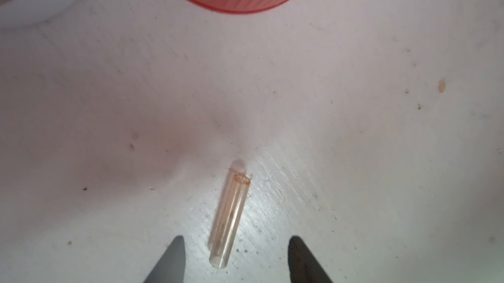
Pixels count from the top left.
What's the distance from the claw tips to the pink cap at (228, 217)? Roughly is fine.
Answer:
3 centimetres
